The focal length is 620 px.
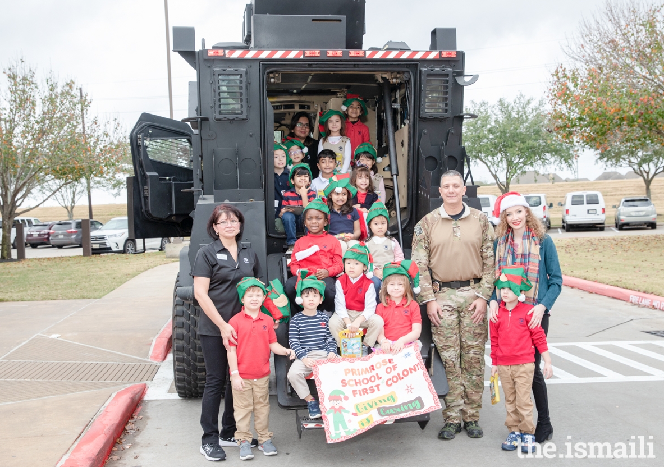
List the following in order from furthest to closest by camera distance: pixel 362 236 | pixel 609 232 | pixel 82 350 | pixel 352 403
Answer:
1. pixel 609 232
2. pixel 82 350
3. pixel 362 236
4. pixel 352 403

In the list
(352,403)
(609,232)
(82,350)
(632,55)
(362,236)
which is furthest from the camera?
(609,232)

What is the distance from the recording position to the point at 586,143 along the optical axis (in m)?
16.5

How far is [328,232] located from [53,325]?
523 centimetres

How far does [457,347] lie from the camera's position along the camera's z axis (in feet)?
14.6

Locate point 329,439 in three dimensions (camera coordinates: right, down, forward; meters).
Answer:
(-0.01, 1.30, 3.89)

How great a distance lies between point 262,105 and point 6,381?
3566mm

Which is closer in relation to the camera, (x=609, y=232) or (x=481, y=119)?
(x=609, y=232)

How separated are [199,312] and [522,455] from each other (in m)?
2.63

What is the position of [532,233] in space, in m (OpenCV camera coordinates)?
(1.38, 0.00, 4.28)

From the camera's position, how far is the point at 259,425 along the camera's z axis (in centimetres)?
425

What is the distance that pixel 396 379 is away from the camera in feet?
13.6

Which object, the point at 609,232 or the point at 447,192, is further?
the point at 609,232

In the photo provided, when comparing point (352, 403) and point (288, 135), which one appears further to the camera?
point (288, 135)

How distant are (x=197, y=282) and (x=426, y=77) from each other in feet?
9.57

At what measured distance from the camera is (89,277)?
47.1ft

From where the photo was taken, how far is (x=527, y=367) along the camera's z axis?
4137 millimetres

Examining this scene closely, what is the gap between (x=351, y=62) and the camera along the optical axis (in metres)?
5.51

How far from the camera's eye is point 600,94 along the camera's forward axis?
15.4 metres

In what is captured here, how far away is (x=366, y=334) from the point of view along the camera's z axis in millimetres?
4394

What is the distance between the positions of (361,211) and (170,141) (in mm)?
2621

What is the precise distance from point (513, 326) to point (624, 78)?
14.1 meters

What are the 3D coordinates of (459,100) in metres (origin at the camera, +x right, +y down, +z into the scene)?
(1.17, -1.23, 5.71)
